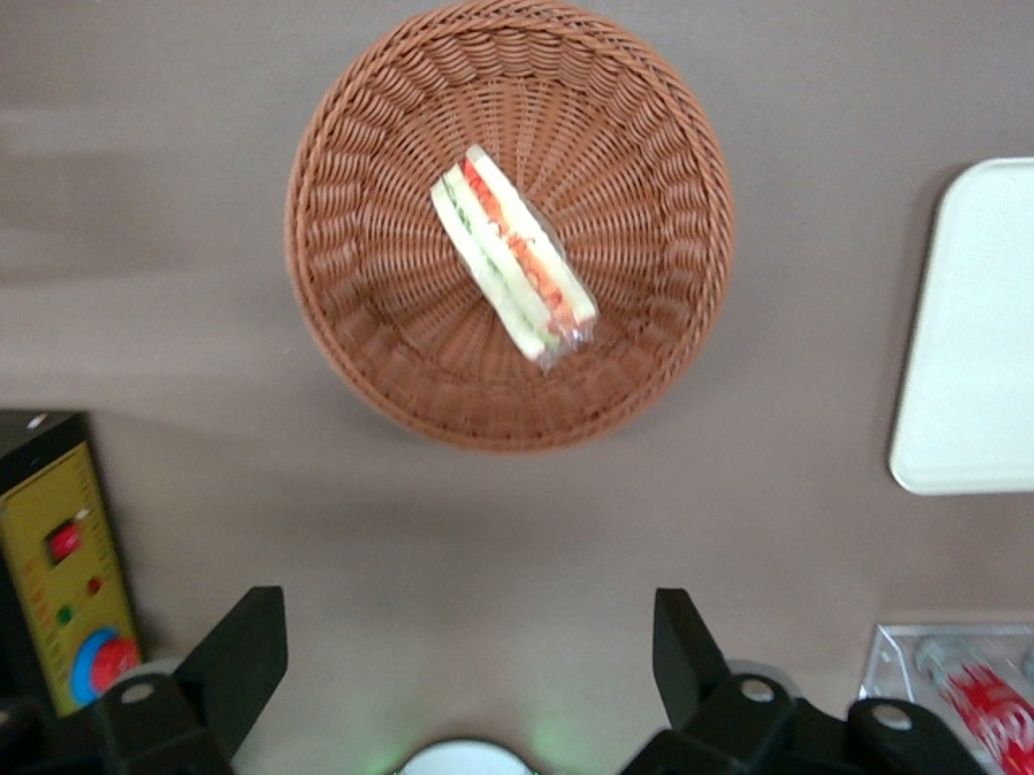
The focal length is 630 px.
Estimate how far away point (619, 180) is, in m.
0.435
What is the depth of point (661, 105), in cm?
38.4
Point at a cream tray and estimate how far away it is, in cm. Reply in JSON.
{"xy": [978, 323], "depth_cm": 48.4}
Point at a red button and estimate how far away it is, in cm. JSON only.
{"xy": [94, 586], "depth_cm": 51.5}
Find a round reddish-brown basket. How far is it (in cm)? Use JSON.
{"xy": [374, 309], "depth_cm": 46.7}
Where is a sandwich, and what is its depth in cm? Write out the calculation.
Location: (514, 260)
Endpoints: (476, 280), (547, 233)
Size in the image = sqrt((547 - 476)^2 + (280 - 233)^2) = 85 px
Physical size ≈ 5.1 cm
Distance = focal length * physical size / size in the image = 630 * 5.1 / 85 = 37.8 cm
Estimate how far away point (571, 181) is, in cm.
43.2
